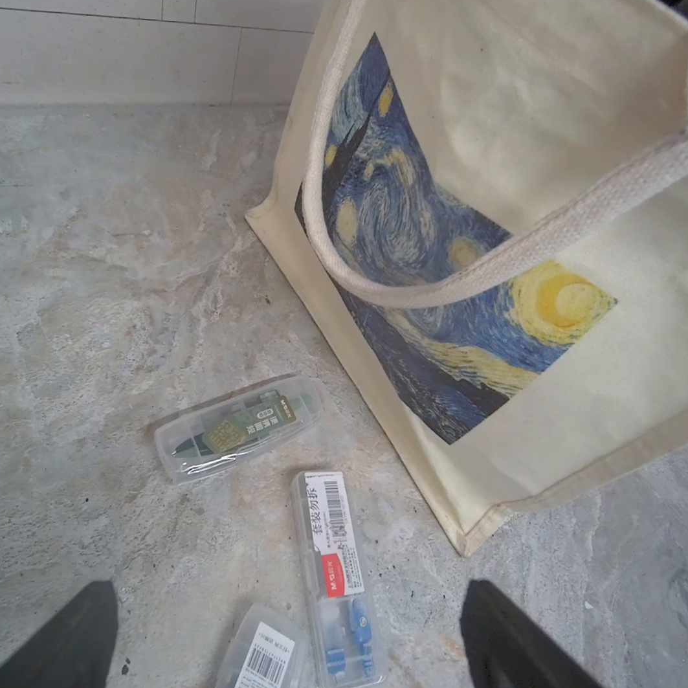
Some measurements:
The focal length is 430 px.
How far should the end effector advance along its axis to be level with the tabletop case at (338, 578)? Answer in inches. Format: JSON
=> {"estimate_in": 4.9}
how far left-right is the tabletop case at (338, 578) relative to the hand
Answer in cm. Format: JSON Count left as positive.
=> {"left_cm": -2.9}
